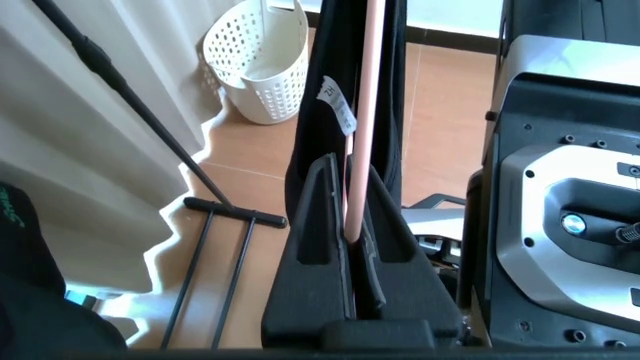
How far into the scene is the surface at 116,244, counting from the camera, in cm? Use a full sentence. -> Along the camera's viewing axis, the surface at 116,244 is 96.4cm out.
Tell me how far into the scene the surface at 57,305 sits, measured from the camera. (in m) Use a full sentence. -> Measured from the camera, the surface at 57,305 is 0.458m away.
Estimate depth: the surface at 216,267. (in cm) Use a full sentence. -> In this image, the depth of the surface at 216,267 is roughly 112.6cm.
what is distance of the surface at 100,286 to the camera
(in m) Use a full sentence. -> From where the picture was taken, the surface at 100,286 is about 0.856m away.
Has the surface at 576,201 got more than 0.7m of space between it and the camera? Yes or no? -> No.
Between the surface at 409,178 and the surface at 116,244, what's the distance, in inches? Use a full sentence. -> Measured in 3D, the distance from the surface at 409,178 to the surface at 116,244 is 39.5in.
